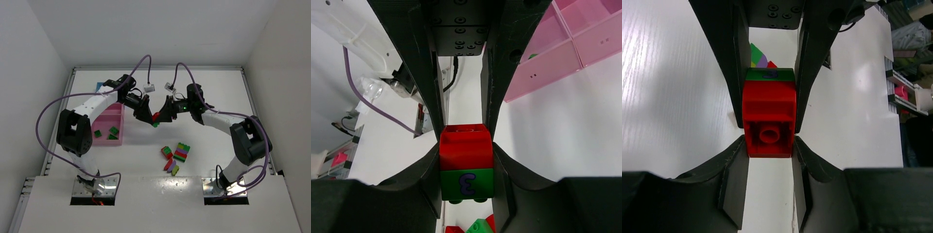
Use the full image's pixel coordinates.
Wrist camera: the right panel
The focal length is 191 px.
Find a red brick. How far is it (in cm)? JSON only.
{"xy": [769, 116], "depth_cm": 11.7}
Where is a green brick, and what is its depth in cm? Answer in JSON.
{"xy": [769, 74], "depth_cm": 12.6}
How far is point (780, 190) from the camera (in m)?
0.373
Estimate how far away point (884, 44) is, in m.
0.836
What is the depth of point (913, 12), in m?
3.821
